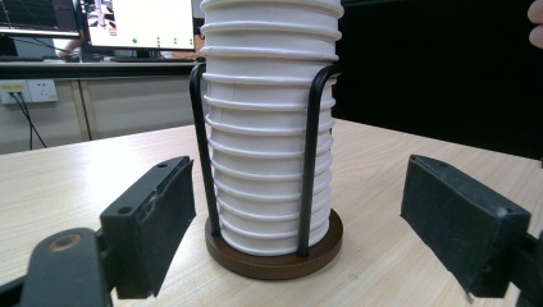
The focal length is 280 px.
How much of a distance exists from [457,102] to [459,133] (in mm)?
78

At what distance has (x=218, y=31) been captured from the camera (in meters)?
0.149

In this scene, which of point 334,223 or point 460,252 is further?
point 334,223

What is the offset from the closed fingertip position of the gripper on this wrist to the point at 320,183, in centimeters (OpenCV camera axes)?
(2.2, 1.2, 6.9)

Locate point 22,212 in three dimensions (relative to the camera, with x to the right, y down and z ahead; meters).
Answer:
(-0.224, 0.053, 0.248)

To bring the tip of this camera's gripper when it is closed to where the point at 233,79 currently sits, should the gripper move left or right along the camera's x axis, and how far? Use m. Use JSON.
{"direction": "left", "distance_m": 0.030}

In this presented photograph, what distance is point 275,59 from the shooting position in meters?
0.145

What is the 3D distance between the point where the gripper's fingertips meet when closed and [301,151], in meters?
0.051

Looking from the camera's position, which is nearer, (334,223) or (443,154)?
(334,223)

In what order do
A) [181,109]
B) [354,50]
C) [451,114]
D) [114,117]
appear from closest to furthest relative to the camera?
1. [451,114]
2. [354,50]
3. [114,117]
4. [181,109]

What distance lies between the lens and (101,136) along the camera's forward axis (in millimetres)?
1333

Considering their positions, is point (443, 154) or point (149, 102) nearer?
point (443, 154)

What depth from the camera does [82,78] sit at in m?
1.174

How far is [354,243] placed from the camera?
216 millimetres

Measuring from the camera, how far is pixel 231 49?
0.479ft

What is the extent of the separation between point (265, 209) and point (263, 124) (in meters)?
0.053

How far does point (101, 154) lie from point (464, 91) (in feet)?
2.577

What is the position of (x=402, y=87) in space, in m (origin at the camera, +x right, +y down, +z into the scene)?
(0.373, -0.189, 0.787)

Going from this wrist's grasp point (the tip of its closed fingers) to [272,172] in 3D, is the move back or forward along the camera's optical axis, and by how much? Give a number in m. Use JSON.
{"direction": "forward", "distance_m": 0.051}

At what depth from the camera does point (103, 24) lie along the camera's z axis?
1.463 m

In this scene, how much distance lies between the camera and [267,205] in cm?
17.1

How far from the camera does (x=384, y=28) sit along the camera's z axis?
805 millimetres

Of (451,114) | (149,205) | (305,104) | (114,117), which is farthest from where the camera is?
(114,117)

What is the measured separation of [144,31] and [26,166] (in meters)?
1.484

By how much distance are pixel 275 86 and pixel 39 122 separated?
1.410 metres

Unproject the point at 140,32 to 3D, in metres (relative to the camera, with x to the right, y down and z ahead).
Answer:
(-0.747, -0.690, 1.569)
